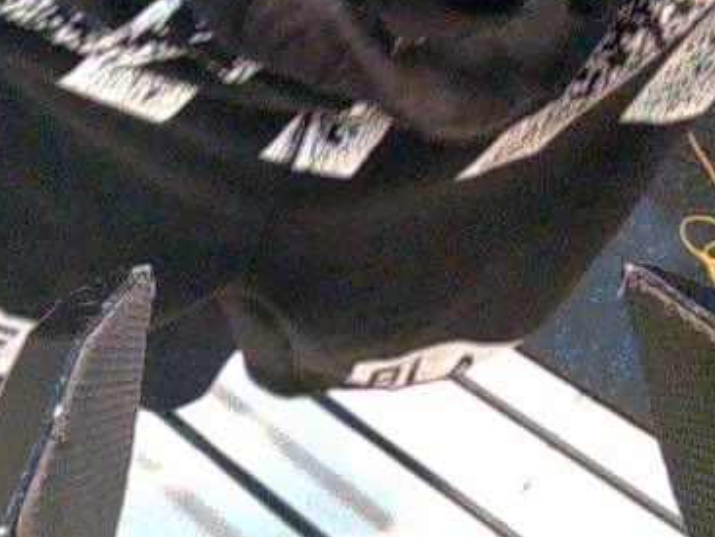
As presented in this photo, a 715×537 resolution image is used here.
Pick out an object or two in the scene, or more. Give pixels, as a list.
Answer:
- printed garment (280,118)

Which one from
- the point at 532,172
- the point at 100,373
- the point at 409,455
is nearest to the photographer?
the point at 100,373

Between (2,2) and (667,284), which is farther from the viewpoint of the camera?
(2,2)

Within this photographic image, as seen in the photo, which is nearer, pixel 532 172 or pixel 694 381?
pixel 694 381

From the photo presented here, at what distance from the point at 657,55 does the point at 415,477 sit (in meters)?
0.634

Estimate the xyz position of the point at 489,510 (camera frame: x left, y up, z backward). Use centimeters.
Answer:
(-13.1, -24.0, -82.3)

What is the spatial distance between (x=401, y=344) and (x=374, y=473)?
1.364 feet

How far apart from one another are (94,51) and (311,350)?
9.98 inches

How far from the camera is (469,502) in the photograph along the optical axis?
0.826 m

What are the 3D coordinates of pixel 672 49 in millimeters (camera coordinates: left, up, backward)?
(-110, 76, -273)

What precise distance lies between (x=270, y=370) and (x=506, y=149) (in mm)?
259

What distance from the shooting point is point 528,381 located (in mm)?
885

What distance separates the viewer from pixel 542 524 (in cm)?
82.0

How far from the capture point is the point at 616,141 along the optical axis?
0.342m

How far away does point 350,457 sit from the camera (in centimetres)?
84.2

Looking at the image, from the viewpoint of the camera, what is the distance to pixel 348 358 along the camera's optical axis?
466 mm

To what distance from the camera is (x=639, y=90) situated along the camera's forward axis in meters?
0.303

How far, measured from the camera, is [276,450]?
0.841 meters
